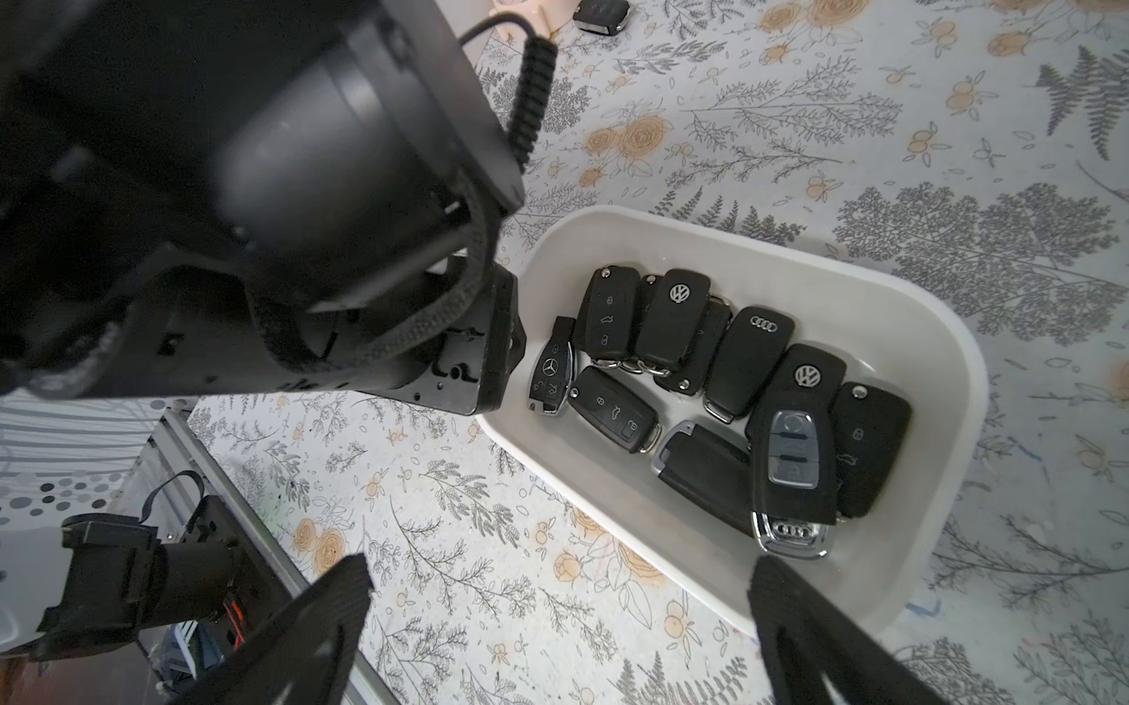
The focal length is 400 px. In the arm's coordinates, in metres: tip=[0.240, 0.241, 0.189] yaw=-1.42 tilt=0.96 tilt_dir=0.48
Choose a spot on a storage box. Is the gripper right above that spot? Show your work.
Storage box: at (855, 294)
Going straight down, the gripper lands at: (659, 563)
Error right in the image: about 0.108 m
Error up in the image: about 0.116 m
Image right, in the arm's axes = (cos(yaw), sin(yaw)) = (cos(-1.42), sin(-1.42)) = (0.150, -0.989)
Image up, in the arm's axes = (-sin(yaw), cos(yaw)) = (0.989, 0.150)
Move = error right * image right + error up * image up = 0.108 * (0.150, -0.989) + 0.116 * (0.989, 0.150) = (0.131, -0.089) m
New position = tip + move = (0.240, 0.241) + (0.131, -0.089) = (0.371, 0.152) m
Distance to move = sqrt(0.131^2 + (-0.089)^2) = 0.158 m
Lined up (within 0.02 m)? 0.158 >= 0.02, so no
